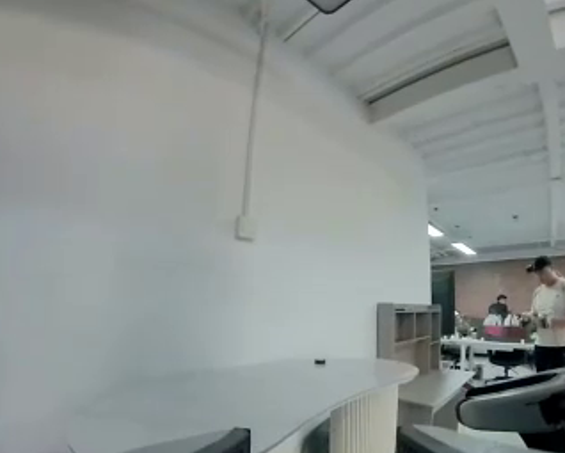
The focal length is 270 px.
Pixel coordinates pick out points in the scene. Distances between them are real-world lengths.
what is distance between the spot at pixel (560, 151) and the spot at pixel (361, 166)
roughly 195.7 centimetres

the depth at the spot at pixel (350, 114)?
roughly 192.3 centimetres

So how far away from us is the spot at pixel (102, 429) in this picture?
roughly 39.5 centimetres

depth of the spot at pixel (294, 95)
roughly 157.5 centimetres

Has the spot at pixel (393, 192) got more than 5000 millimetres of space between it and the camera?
nope

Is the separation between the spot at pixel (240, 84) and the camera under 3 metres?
yep

